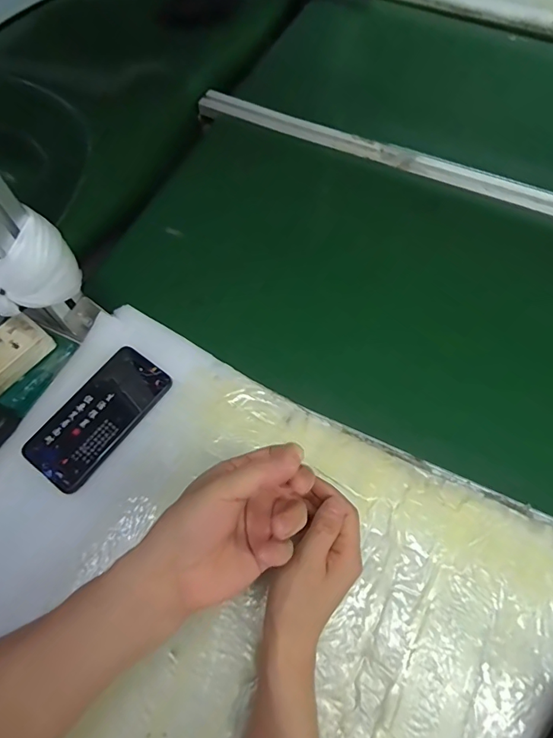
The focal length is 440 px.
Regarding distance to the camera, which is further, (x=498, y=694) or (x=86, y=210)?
(x=86, y=210)

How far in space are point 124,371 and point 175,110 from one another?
18.80 inches

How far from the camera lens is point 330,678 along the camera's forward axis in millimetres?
389

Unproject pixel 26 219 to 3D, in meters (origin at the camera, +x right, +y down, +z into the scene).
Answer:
(-0.224, -0.133, 0.396)

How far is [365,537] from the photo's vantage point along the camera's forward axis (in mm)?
434

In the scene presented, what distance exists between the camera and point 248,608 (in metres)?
0.409

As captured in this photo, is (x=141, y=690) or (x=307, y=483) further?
(x=141, y=690)

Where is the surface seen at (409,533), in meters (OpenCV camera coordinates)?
(0.129, 0.160, 0.434)

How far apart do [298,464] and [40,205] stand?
2.148 feet

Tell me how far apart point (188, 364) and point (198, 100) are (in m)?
0.496

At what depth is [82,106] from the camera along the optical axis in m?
0.753

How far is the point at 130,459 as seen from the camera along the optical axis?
1.567ft

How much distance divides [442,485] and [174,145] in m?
0.642

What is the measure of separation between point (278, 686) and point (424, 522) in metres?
0.198

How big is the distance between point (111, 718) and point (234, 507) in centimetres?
24.3

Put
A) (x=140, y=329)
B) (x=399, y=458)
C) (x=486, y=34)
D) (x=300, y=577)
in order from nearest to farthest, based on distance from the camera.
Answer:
1. (x=300, y=577)
2. (x=399, y=458)
3. (x=140, y=329)
4. (x=486, y=34)

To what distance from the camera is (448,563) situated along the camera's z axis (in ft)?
1.381

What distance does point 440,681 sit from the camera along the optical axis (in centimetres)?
38.4

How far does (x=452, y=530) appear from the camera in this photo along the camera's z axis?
431 mm

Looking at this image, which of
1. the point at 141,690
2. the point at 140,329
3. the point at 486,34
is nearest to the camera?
the point at 141,690

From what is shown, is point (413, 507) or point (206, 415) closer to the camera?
point (413, 507)

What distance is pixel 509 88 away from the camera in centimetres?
76.1

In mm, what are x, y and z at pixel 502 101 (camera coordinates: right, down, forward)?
(385, -456, 756)
